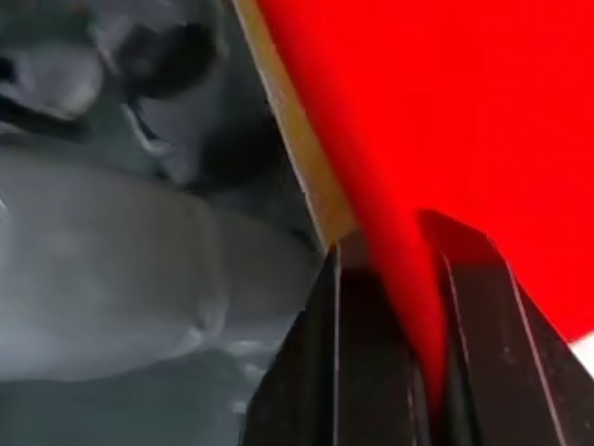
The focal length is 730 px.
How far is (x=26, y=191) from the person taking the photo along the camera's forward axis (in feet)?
1.112

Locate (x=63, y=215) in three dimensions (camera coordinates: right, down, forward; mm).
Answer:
(-108, -4, 351)

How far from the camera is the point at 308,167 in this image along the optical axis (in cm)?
8.8

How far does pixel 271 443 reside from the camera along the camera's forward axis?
2.46 inches

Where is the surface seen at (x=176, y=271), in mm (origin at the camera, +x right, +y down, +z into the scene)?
(-65, 25, 409)

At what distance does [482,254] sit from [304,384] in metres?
0.024

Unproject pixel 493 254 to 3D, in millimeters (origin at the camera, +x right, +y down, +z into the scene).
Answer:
(21, 3, 75)

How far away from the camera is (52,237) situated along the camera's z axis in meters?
0.339

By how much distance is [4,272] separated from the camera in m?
0.314

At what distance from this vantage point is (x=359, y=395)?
0.063 m

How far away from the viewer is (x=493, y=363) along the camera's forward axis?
65mm

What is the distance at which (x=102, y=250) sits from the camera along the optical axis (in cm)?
36.0

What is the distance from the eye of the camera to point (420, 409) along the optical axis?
0.064 metres
